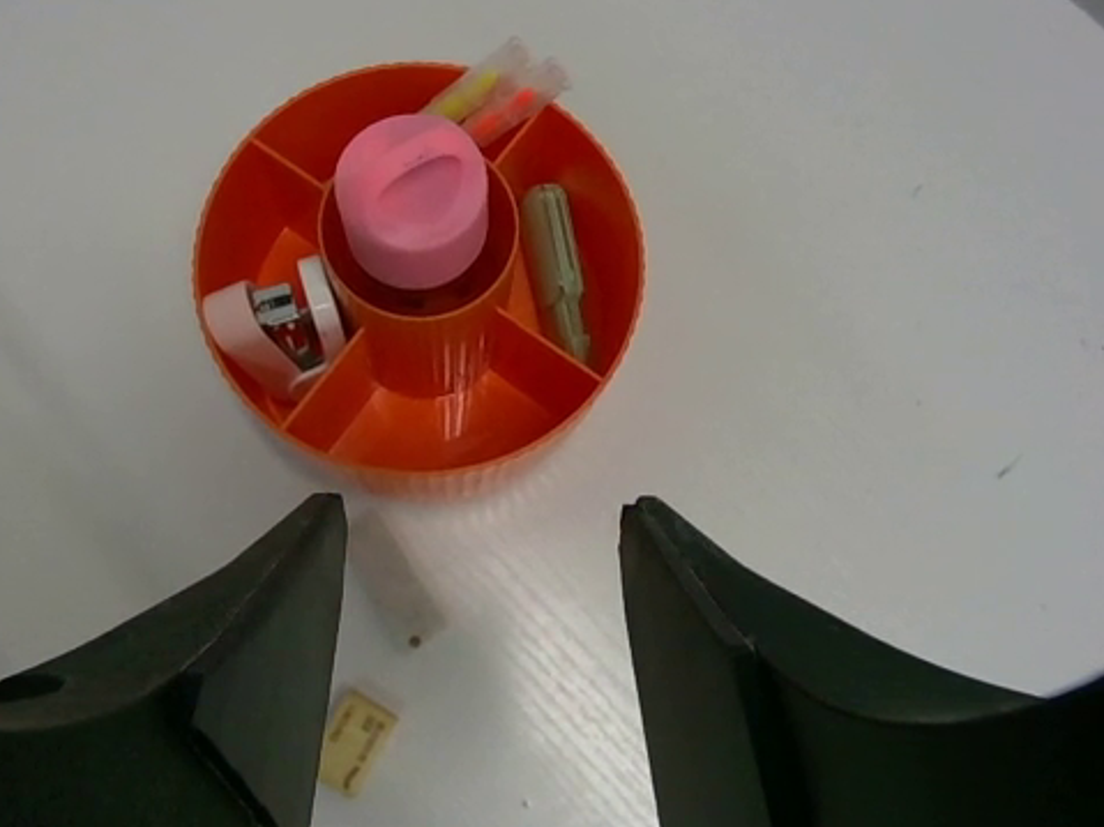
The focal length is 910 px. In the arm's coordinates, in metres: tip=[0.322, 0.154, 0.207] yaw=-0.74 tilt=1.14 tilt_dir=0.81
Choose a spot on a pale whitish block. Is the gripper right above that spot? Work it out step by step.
Pale whitish block: pixel (404, 574)
Where the gripper would land: (465, 596)
Error right in the image ≈ -0.024 m
Error up in the image ≈ 0.009 m
Image right, in the arm's axes = (cos(yaw), sin(yaw)) = (cos(-0.74), sin(-0.74)) = (0.738, -0.674)
Image up, in the arm's axes = (-sin(yaw), cos(yaw)) = (0.674, 0.738)
Move = error right · image right + error up · image up = -0.024 · (0.738, -0.674) + 0.009 · (0.674, 0.738) = (-0.012, 0.023) m
Goal = tip + move = (0.322, 0.154) + (-0.012, 0.023) = (0.310, 0.177) m
Length of the move = √((-0.012)² + 0.023²) = 0.026 m
Lined up (within 0.02 m)? 0.026 ≥ 0.02, so no
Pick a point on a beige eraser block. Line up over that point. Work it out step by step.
Beige eraser block: pixel (356, 742)
Where the gripper would land: (465, 596)
Error right in the image ≈ -0.041 m
Error up in the image ≈ -0.054 m
Image right, in the arm's axes = (cos(yaw), sin(yaw)) = (cos(-0.74), sin(-0.74)) = (0.738, -0.674)
Image up, in the arm's axes = (-sin(yaw), cos(yaw)) = (0.674, 0.738)
Move = error right · image right + error up · image up = -0.041 · (0.738, -0.674) + (-0.054) · (0.674, 0.738) = (-0.067, -0.012) m
Goal = tip + move = (0.322, 0.154) + (-0.067, -0.012) = (0.255, 0.142) m
Length of the move = √((-0.067)² + (-0.012)²) = 0.068 m
Lined up before moving (within 0.02 m)? 0.068 ≥ 0.02, so no
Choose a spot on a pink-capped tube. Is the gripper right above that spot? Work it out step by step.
Pink-capped tube: pixel (416, 201)
Where the gripper would land: (465, 596)
Error right in the image ≈ -0.016 m
Error up in the image ≈ 0.094 m
Image right, in the arm's axes = (cos(yaw), sin(yaw)) = (cos(-0.74), sin(-0.74)) = (0.738, -0.674)
Image up, in the arm's axes = (-sin(yaw), cos(yaw)) = (0.674, 0.738)
Move = error right · image right + error up · image up = -0.016 · (0.738, -0.674) + 0.094 · (0.674, 0.738) = (0.052, 0.080) m
Goal = tip + move = (0.322, 0.154) + (0.052, 0.080) = (0.374, 0.234) m
Length of the move = √(0.052² + 0.080²) = 0.095 m
Lined up (within 0.02 m)? 0.095 ≥ 0.02, so no
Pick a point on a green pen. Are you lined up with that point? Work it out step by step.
Green pen: pixel (556, 268)
Where the gripper would land: (465, 596)
Error right in the image ≈ 0.034 m
Error up in the image ≈ 0.119 m
Image right, in the arm's axes = (cos(yaw), sin(yaw)) = (cos(-0.74), sin(-0.74)) = (0.738, -0.674)
Image up, in the arm's axes = (-sin(yaw), cos(yaw)) = (0.674, 0.738)
Move = error right · image right + error up · image up = 0.034 · (0.738, -0.674) + 0.119 · (0.674, 0.738) = (0.105, 0.065) m
Goal = tip + move = (0.322, 0.154) + (0.105, 0.065) = (0.427, 0.219) m
Length of the move = √(0.105² + 0.065²) = 0.123 m
Lined up (within 0.02 m)? 0.123 ≥ 0.02, so no
